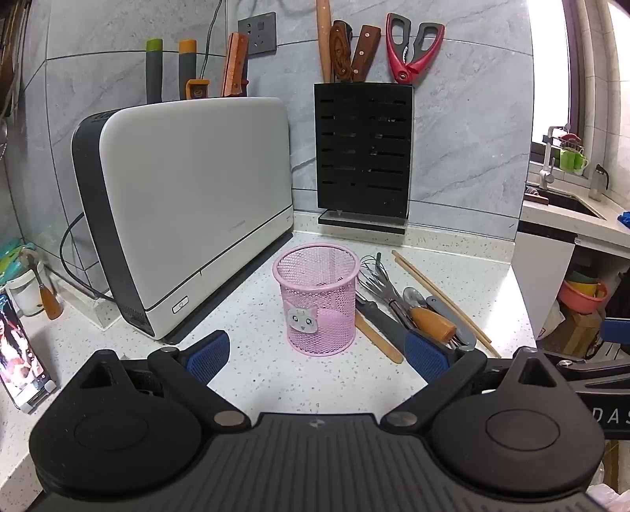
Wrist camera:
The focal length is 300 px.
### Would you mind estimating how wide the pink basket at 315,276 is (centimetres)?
It's about 7.4 cm across.

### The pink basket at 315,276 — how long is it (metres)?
Best guess, 0.125 m.

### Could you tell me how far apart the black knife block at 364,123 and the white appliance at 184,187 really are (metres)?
~0.289 m

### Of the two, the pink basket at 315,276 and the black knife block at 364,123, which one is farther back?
The more distant is the black knife block.

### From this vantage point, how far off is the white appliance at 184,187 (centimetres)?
30.6 cm from the camera.

